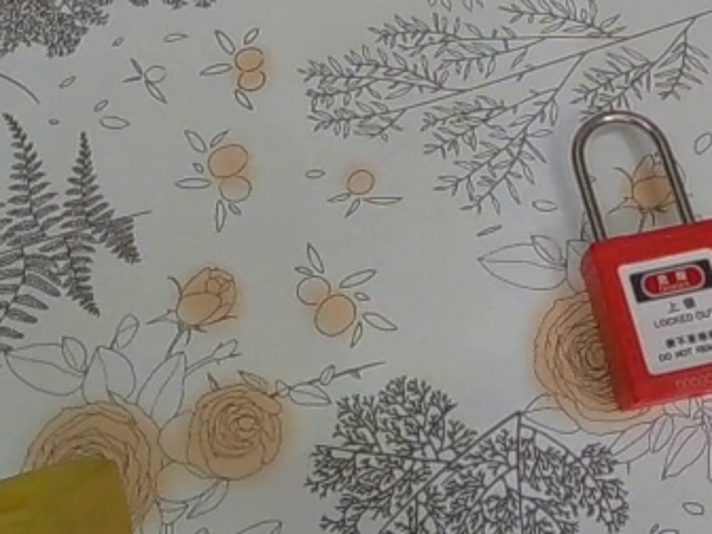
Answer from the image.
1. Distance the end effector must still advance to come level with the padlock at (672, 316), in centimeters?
11.4cm
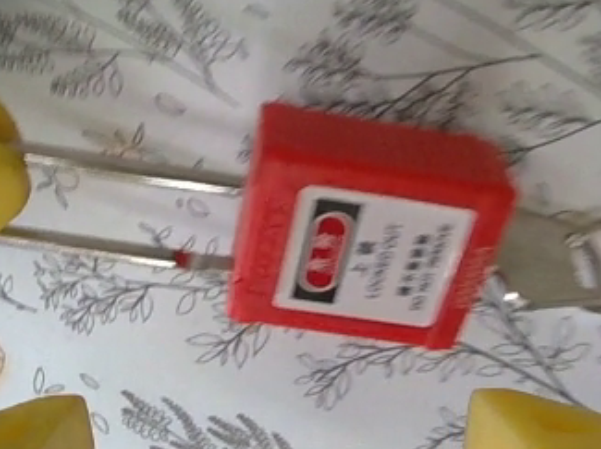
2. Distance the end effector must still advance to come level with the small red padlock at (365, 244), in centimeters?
3.9cm
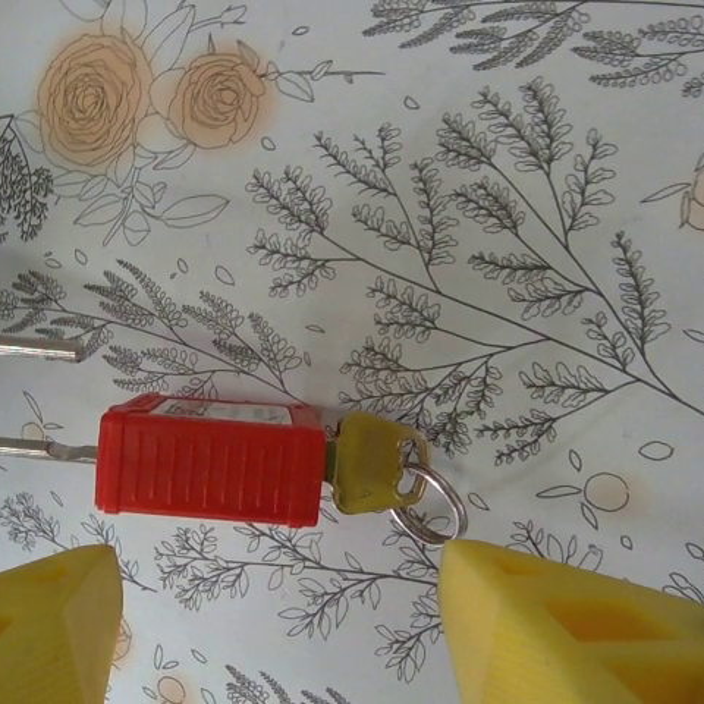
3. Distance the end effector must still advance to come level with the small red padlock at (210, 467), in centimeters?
2.5cm
